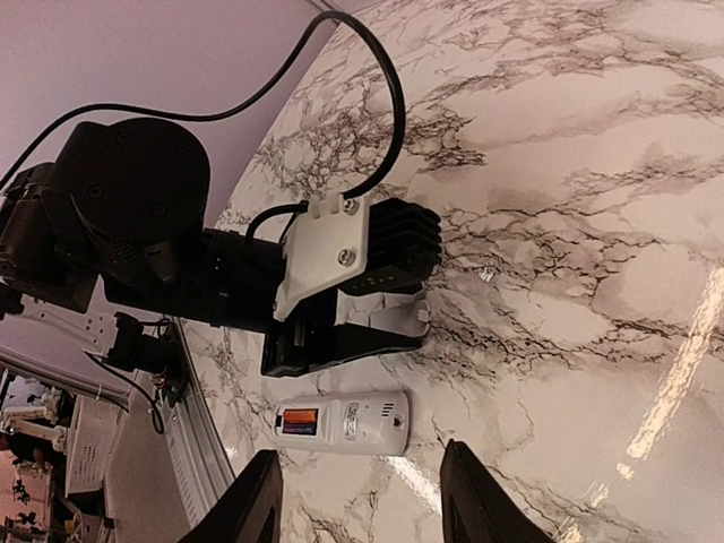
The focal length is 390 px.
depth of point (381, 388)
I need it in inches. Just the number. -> 11.0
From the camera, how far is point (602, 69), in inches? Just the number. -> 9.0
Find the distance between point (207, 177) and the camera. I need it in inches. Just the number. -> 5.5
